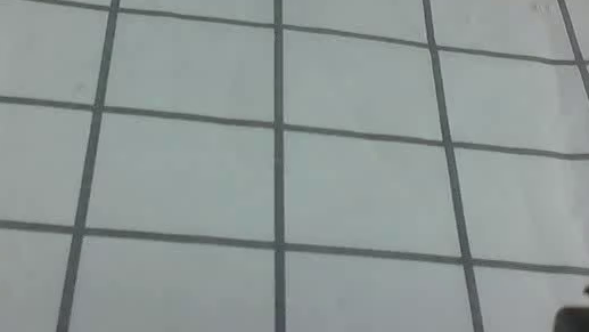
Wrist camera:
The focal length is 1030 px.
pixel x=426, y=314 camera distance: 23.1 cm
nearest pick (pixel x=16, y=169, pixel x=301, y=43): Pixel x=16, y=169
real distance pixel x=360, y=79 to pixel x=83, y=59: 7.3 cm
